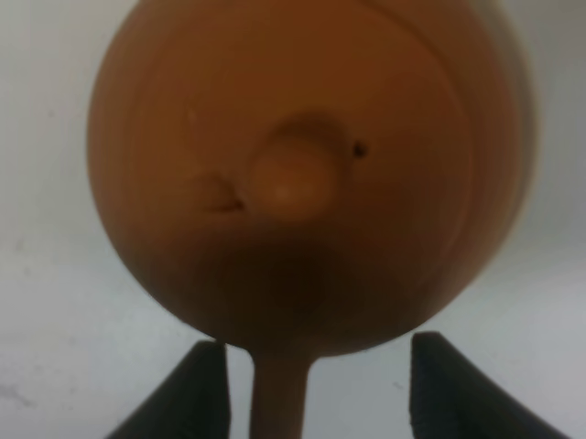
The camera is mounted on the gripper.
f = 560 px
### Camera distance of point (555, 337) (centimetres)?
around 16.9 cm

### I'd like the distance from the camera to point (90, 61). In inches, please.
around 6.3 in

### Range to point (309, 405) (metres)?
around 0.181 m

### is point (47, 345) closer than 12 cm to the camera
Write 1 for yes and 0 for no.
0

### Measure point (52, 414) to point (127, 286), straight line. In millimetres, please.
around 55 mm

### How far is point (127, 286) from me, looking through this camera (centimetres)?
around 17.7 cm

